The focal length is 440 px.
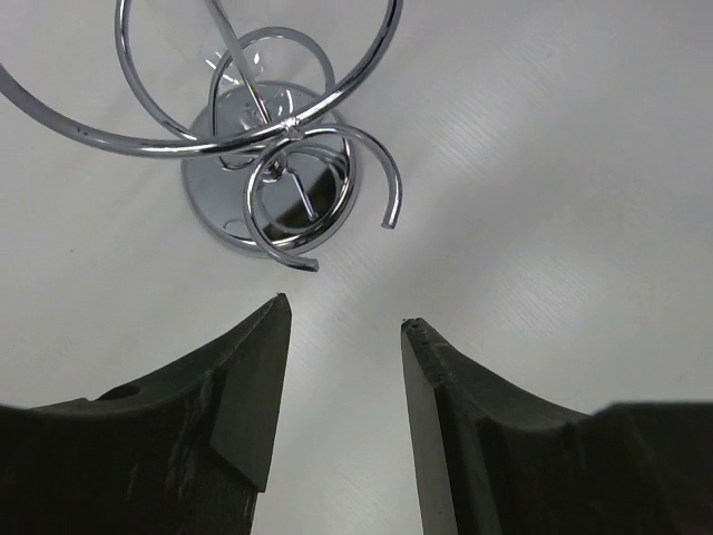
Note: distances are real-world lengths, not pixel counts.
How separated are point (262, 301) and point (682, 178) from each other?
14.97 inches

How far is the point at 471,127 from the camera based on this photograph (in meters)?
0.377

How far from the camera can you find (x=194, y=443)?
0.076 meters

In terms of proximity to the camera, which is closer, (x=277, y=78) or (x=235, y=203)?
(x=235, y=203)

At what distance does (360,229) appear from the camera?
0.369 meters

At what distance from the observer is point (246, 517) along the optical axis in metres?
0.107

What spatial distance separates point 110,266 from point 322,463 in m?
0.240

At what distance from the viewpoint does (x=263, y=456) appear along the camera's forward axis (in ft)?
0.390

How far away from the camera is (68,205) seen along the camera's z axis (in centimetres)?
36.5

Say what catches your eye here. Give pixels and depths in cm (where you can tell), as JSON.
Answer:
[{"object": "table", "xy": [557, 167], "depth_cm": 37.7}, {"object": "wine glass rack", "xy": [217, 190]}]

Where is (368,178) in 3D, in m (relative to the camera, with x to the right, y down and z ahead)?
(0.007, -0.080, 0.371)

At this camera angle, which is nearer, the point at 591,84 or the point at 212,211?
the point at 212,211

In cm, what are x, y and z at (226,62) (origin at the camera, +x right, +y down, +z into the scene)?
(-11.5, -18.2, 37.5)

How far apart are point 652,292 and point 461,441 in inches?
14.88

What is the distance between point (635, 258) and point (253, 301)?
0.330 meters

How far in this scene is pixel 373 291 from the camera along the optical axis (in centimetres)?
36.7

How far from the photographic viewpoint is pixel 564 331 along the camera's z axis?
36.9 centimetres
